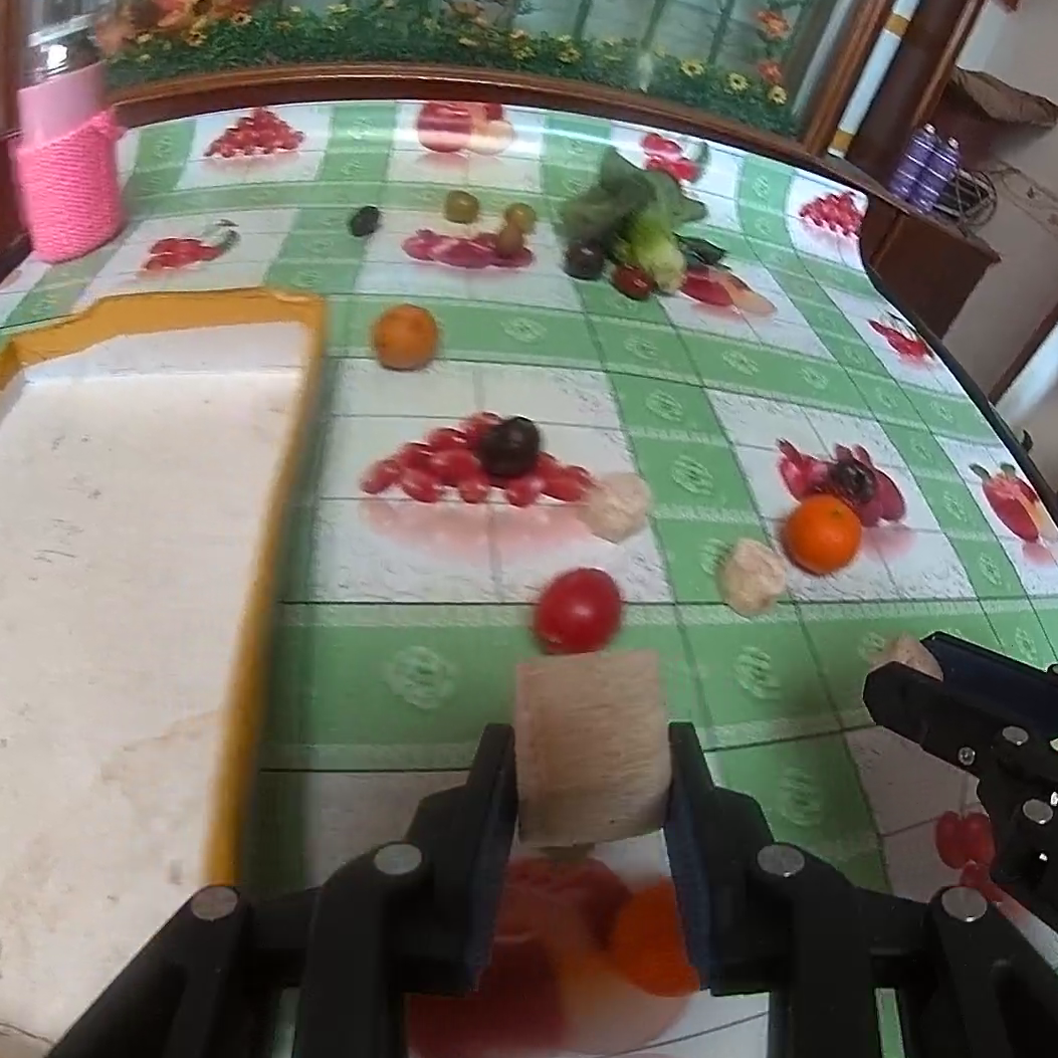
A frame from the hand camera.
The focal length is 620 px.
Scanning sideways across the image, starting from which edge, right or left, would the white foam tray at pixel 63,594 turn up later?
Right.
Which side edge of the image, left or right, would the white foam tray at pixel 63,594 reach if pushed sideways along the longest route out?
Right.
If you cropped rows off the bottom of the photo one at a time, which of the beige cylindrical chunk or the dark plum would disappear first?
The beige cylindrical chunk.
At a constant speed, which of the dark plum or the beige cylindrical chunk would the camera reach sooner if heading straight for it?
The beige cylindrical chunk.
If the camera focused exactly on the beige cylindrical chunk, would the dark plum be blurred because it lies behind the focus or in front of the focus?
Behind the focus.
